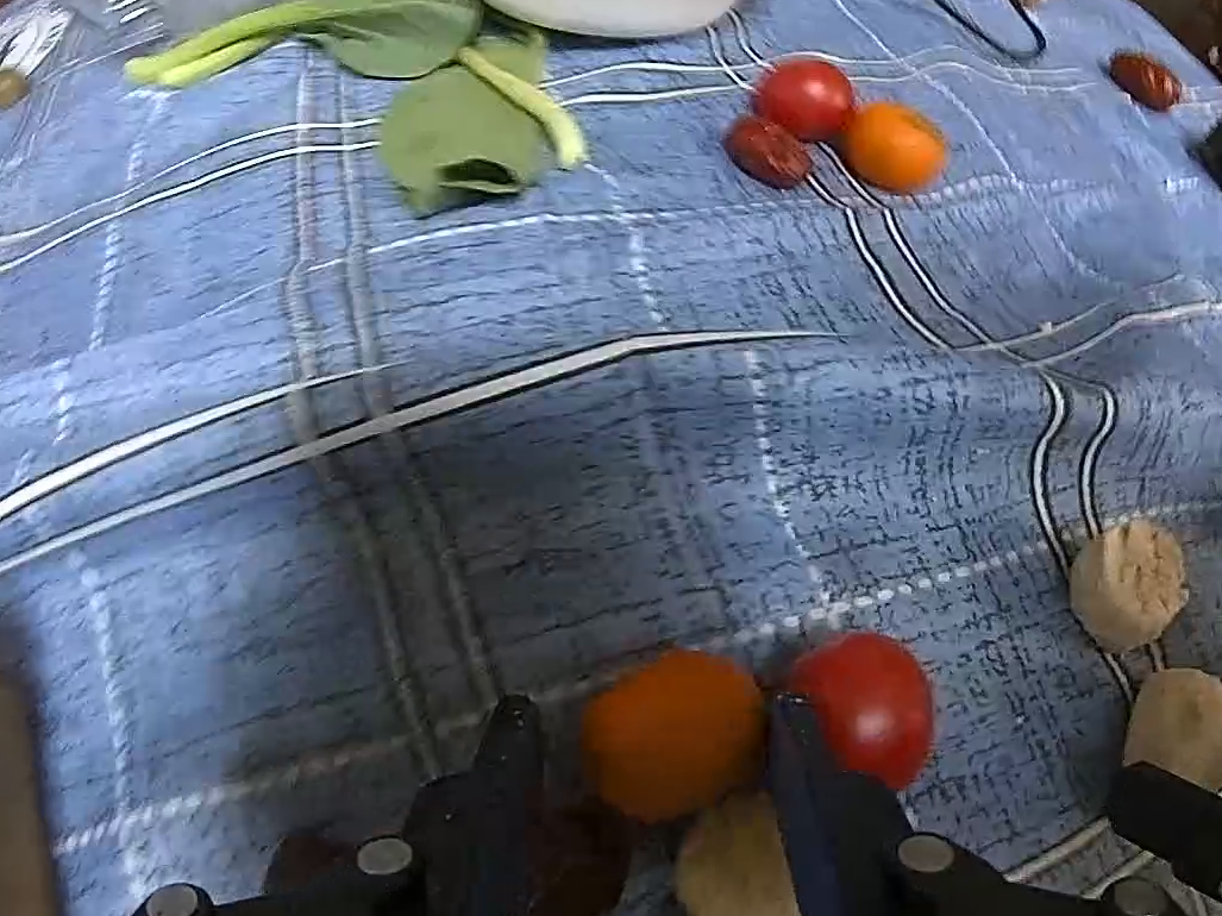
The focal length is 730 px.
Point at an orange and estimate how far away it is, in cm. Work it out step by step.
Position in the image: (674, 734)
Edge pixels: (590, 784), (758, 688)
Size in pixels = √((758 − 590)² + (784 − 688)²) = 193 px
True size ≈ 3.2 cm
Depth = focal length × true size / size in pixels = 730 × 3.2 / 193 = 12.1 cm
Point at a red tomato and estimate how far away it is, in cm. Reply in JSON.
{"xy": [866, 687], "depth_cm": 12.0}
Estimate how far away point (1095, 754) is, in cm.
14.3
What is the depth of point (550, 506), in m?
0.151
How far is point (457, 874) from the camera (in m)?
0.077
